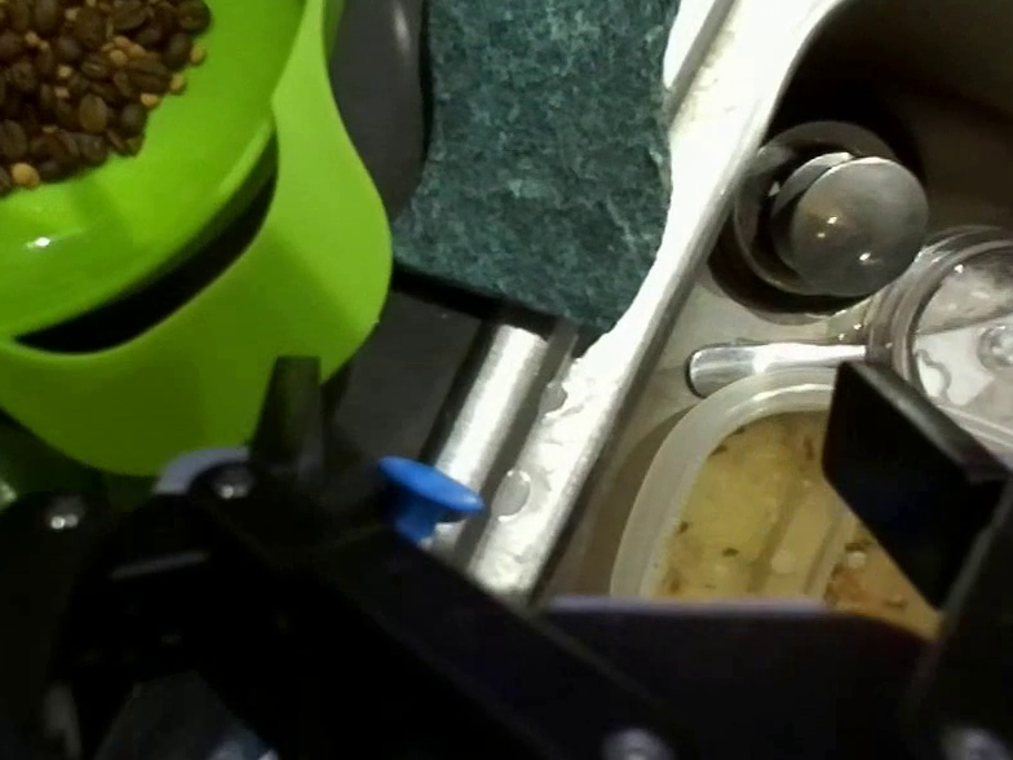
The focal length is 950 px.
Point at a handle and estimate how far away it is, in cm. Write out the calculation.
Pixel: (720, 361)
Edges: (687, 375), (831, 344)
Size in the image = sqrt((831 - 687)^2 + (375 - 344)^2) = 147 px
Actual size ≈ 5.9 cm
Distance from the camera = focal length * actual size / size in the image = 950 * 5.9 / 147 = 38.1 cm
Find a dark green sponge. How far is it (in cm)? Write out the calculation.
Pixel: (531, 221)
Edges: (431, 76), (664, 126)
Size in the image = sqrt((664 - 431)^2 + (126 - 76)^2) = 238 px
Actual size ≈ 6.1 cm
Distance from the camera = focal length * actual size / size in the image = 950 * 6.1 / 238 = 24.3 cm
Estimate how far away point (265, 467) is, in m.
0.122
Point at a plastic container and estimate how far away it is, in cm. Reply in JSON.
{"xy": [795, 389], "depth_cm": 33.6}
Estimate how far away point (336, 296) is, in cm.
18.7
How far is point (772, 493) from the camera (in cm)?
37.4
